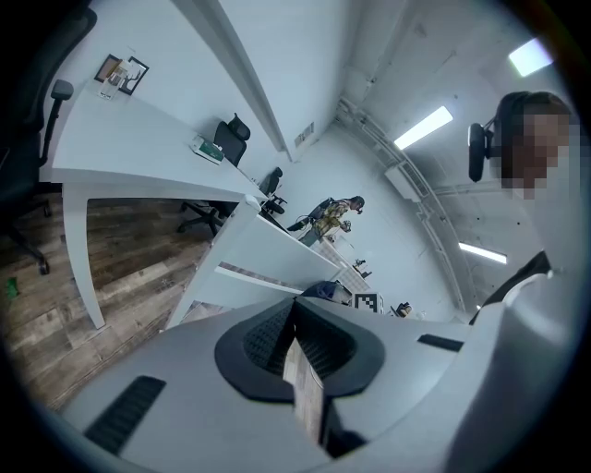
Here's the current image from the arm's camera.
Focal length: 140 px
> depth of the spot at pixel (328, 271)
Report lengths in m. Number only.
0.352
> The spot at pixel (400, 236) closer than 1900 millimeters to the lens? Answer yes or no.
No
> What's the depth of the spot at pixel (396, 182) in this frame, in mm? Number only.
2550
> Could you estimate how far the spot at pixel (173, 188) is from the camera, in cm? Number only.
25.7
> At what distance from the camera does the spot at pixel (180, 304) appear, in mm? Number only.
214
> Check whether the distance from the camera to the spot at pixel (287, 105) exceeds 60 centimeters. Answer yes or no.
Yes
